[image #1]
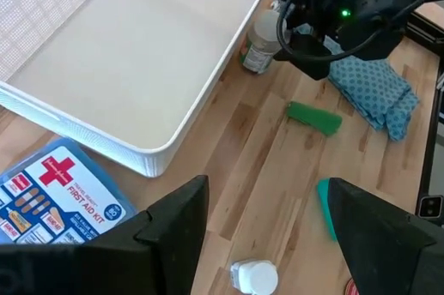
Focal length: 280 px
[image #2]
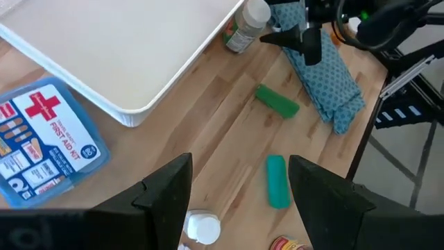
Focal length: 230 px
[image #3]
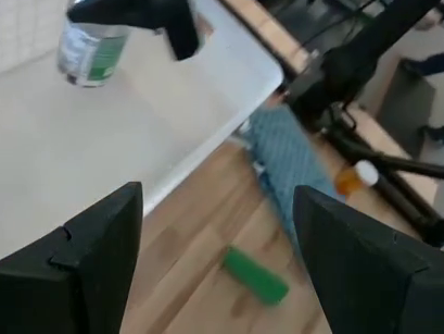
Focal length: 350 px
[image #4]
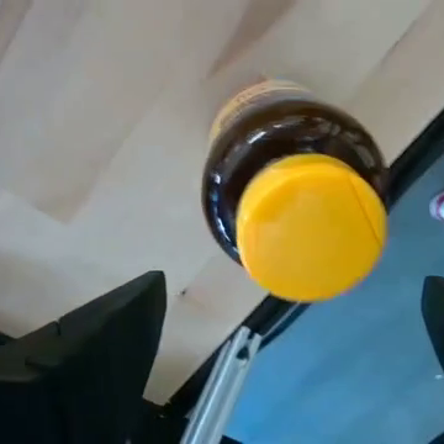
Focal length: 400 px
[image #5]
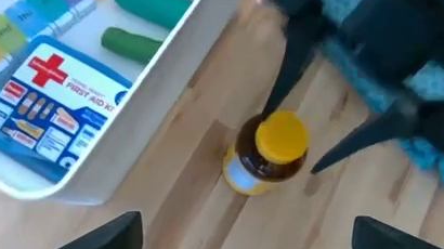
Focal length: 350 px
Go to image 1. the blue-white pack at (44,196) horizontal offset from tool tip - left by 10.4 inches
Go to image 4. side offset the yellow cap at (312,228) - right by 0.2 inches
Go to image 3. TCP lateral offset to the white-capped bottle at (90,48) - left by 4.4 inches
